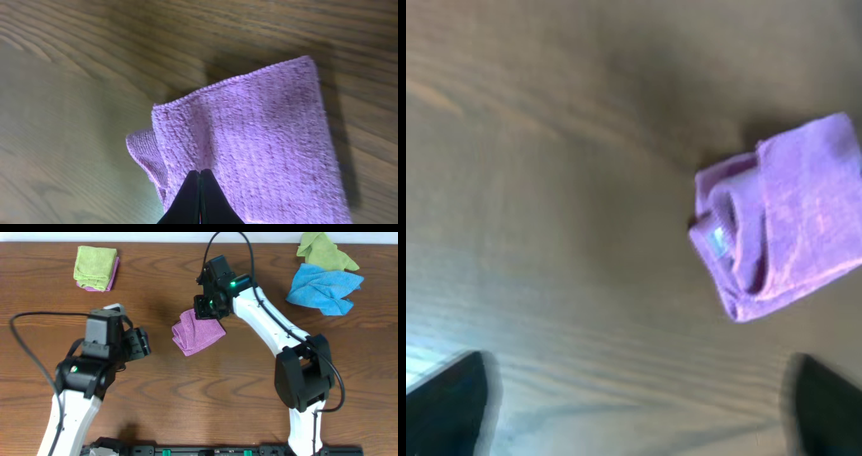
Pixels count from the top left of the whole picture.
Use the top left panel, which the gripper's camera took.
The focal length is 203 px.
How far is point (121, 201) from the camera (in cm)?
25.5
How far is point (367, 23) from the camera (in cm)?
13.1
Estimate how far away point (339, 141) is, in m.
0.148
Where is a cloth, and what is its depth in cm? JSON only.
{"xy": [261, 137], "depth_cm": 16.0}
